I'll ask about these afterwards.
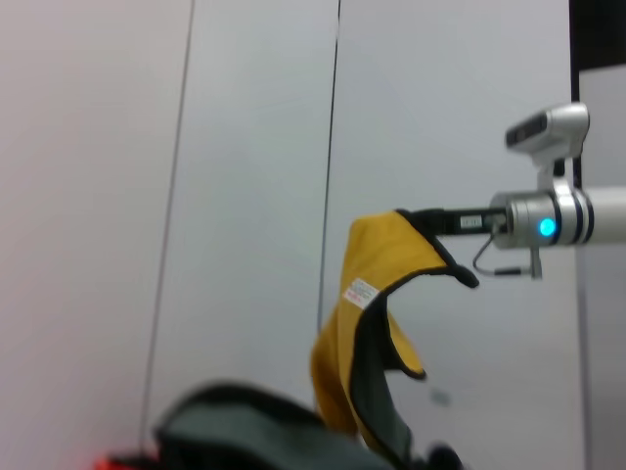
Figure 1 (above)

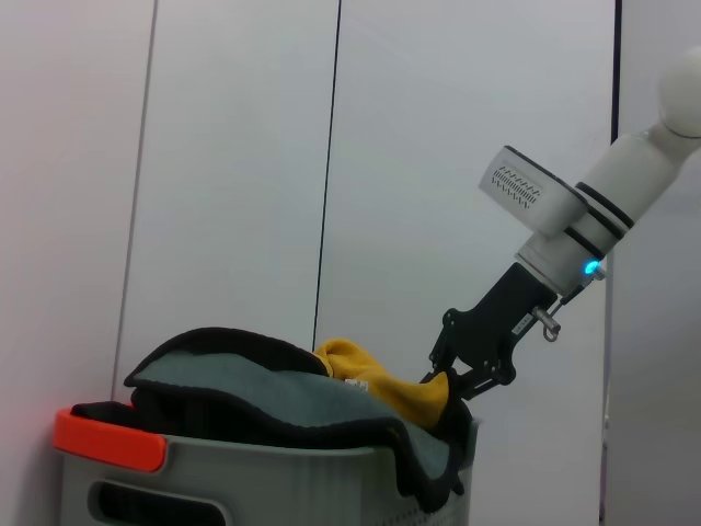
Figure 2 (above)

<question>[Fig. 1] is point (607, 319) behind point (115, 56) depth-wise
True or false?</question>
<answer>true</answer>
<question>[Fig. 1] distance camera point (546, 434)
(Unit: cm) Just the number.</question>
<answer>85.1</answer>
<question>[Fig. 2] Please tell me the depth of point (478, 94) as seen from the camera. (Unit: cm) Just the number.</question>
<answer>90.3</answer>
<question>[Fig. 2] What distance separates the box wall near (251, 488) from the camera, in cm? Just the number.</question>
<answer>40.0</answer>
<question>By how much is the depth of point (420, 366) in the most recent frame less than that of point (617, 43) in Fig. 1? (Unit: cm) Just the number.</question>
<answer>126.2</answer>
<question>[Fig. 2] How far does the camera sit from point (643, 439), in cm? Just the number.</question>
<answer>134.5</answer>
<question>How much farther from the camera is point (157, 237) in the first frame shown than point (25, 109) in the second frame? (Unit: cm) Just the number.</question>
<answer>13.2</answer>
